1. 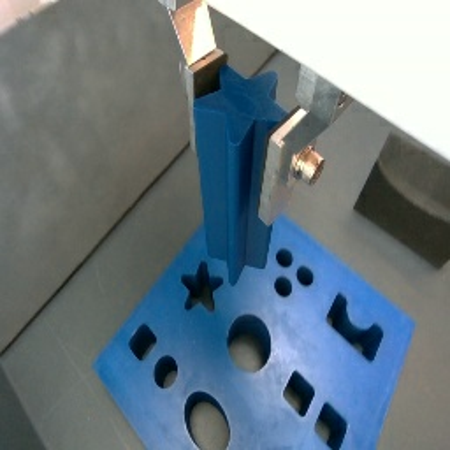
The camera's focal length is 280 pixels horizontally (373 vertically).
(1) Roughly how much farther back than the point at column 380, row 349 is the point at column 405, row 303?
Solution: 2.8 inches.
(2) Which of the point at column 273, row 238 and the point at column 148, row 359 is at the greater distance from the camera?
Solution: The point at column 273, row 238.
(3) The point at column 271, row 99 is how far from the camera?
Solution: 5.1 inches.
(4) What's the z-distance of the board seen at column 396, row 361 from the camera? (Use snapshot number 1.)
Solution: 10.2 inches.
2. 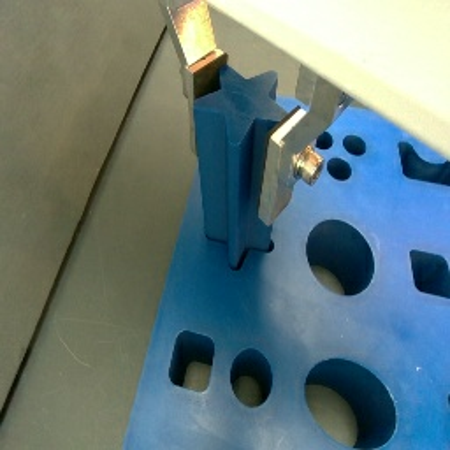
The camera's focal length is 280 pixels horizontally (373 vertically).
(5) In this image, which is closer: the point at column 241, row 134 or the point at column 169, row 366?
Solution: The point at column 241, row 134.
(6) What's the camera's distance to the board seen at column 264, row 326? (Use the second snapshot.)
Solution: 6.5 inches.
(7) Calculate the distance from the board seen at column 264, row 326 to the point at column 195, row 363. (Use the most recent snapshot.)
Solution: 2.4 inches.
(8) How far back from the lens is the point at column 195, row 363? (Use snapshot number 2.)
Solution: 7.7 inches.
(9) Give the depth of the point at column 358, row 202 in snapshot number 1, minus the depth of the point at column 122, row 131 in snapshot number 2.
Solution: 2.7 inches.
